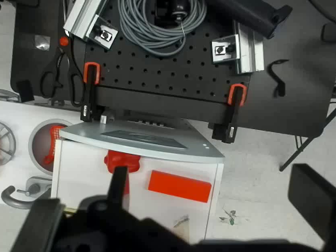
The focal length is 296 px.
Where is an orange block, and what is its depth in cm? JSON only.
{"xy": [180, 186], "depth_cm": 43.8}
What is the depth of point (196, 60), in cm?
53.2
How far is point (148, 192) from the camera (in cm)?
45.7
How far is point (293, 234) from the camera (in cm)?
133.2
